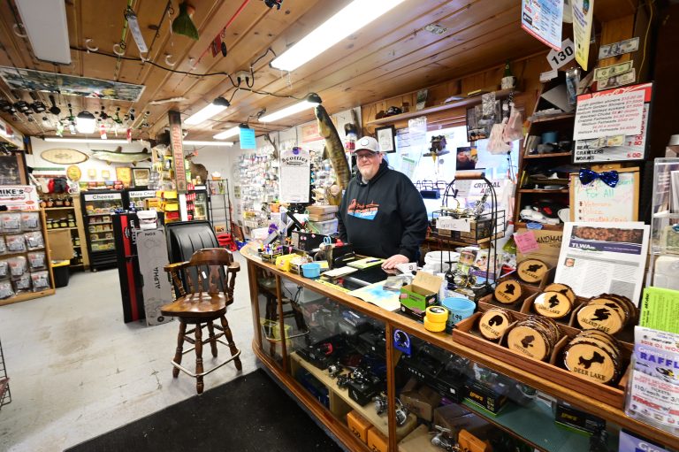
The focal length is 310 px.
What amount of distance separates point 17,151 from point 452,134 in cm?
744

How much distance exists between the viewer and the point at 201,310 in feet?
7.99

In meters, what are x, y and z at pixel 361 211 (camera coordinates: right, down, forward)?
(0.19, -0.12, 2.68)

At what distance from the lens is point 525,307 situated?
111 centimetres

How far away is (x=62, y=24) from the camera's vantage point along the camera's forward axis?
2148 mm

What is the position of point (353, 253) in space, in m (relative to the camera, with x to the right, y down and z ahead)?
(0.10, 0.20, 2.25)

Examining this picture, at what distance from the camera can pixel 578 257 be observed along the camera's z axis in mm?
1182

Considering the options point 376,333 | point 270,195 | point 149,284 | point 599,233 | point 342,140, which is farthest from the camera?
point 270,195

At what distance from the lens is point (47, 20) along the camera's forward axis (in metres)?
2.09

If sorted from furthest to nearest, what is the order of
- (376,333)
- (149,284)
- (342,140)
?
(342,140) → (149,284) → (376,333)

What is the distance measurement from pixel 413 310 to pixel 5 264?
20.8ft

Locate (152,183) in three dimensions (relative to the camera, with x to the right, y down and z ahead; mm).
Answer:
(-5044, -1145, 8289)

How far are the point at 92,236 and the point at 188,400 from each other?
6.02m

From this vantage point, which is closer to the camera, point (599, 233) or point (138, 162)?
point (599, 233)

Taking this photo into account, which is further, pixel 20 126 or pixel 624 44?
pixel 20 126

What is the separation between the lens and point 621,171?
197 centimetres

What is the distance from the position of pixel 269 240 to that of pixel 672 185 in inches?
93.0

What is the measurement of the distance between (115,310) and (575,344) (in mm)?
5168

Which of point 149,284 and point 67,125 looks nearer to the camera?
point 149,284

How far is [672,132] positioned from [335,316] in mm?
2822

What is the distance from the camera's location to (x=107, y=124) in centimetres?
573

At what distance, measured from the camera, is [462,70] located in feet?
11.0

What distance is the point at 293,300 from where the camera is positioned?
2273mm
